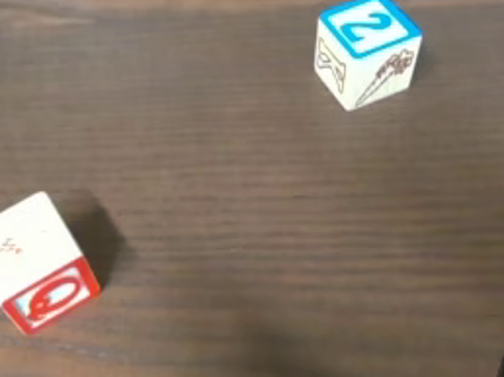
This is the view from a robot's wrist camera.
Which way across the photo must the white cube at pixel (368, 45) be dragged so that it reaches the block at pixel (34, 264)? Answer right or left.
left
Compared with 2cm, is the white cube at pixel (368, 45) narrower? (yes/no)
No.
To get to the block at pixel (34, 264), what vertical direction in the photo does the white cube at pixel (368, 45) need to move in?
down
